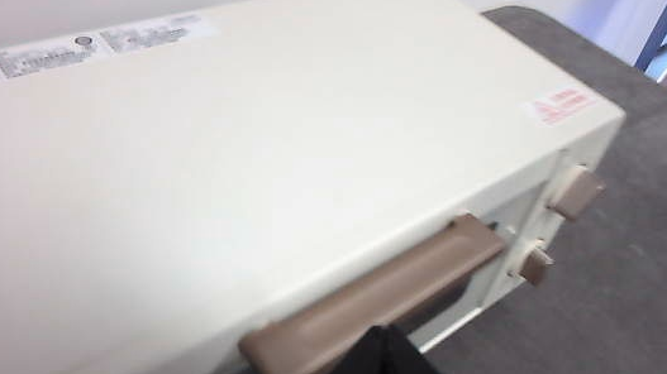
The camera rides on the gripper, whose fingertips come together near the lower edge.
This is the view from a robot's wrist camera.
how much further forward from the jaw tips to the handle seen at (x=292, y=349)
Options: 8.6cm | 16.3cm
8.6cm

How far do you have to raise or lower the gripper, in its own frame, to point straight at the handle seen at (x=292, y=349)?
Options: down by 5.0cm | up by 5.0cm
down by 5.0cm

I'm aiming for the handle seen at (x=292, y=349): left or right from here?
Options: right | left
left

